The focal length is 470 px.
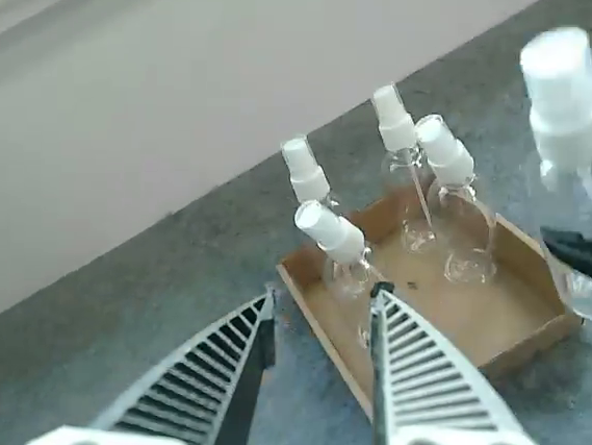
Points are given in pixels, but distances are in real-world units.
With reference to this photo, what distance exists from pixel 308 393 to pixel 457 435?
0.277m

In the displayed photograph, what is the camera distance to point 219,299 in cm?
42.5

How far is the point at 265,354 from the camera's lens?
12.4 centimetres

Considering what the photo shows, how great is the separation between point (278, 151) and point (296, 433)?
31.0 centimetres

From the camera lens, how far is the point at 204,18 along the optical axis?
17.07 inches

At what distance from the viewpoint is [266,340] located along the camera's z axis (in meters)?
0.124

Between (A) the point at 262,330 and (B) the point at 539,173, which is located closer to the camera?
(A) the point at 262,330

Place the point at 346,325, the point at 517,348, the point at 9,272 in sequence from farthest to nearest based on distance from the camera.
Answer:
the point at 9,272 → the point at 346,325 → the point at 517,348

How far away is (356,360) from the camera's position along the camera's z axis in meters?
0.339

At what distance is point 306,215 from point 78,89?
0.290 m

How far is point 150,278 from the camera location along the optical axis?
47.5 centimetres

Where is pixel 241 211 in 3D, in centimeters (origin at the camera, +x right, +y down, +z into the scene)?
(-5.7, -1.2, 49.2)

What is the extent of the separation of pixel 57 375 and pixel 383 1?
1.608 feet

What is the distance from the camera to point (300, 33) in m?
0.480

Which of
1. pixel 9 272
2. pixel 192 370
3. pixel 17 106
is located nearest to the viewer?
pixel 192 370

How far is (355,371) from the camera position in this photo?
33.4cm

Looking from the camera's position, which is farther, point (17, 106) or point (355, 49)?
point (355, 49)

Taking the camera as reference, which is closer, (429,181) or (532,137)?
(429,181)

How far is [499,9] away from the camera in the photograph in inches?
21.92

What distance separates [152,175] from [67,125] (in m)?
0.096

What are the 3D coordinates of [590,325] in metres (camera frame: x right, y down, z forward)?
(0.188, 0.066, 0.302)

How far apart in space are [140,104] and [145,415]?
416mm

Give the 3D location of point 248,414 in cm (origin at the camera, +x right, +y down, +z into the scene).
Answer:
(-1.1, 4.4, 10.7)
